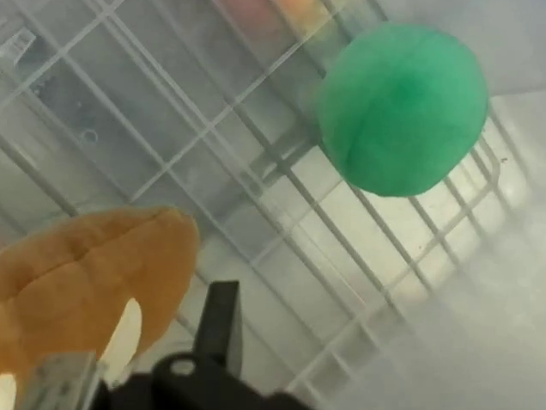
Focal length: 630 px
Q1. Checking: how far is the toy at (404,110) from my camera right now? Measure in centimeters.
A1. 22.6

Q2. Teleop here, how wide is the toy at (404,110) so I can set the jaws? Measure in centimeters.
A2. 6.5

Q3. How far is the bread at (11,338) from me, looking through this camera? Measure in centimeters.
A3. 21.5

